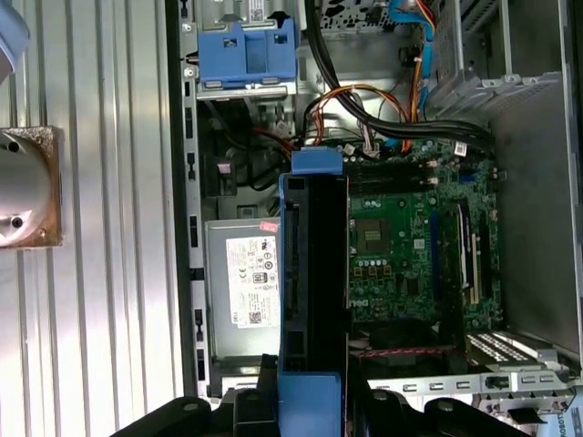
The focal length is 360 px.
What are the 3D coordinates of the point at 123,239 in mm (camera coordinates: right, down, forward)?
(-222, 23, 472)

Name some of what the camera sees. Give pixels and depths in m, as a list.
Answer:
- grey power supply [243, 291]: 0.310 m
- disk [314, 272]: 0.131 m

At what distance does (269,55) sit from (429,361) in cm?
29.3

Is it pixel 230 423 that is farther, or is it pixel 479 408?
pixel 479 408

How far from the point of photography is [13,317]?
47.3 cm

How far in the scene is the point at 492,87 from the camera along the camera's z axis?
0.315m

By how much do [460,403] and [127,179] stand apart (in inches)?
18.41

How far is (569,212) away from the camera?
0.334 meters

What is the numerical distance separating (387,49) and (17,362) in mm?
643

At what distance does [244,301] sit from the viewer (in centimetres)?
31.0

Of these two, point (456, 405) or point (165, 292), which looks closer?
point (456, 405)

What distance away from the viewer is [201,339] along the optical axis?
0.986 ft

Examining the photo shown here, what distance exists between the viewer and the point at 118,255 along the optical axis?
0.472 metres

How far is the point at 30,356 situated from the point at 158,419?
506 mm

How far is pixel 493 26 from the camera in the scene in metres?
0.432

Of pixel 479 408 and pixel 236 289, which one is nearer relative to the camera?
pixel 236 289

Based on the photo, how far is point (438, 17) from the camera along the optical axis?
14.27 inches

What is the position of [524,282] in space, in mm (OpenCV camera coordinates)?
(264, 68, 405)
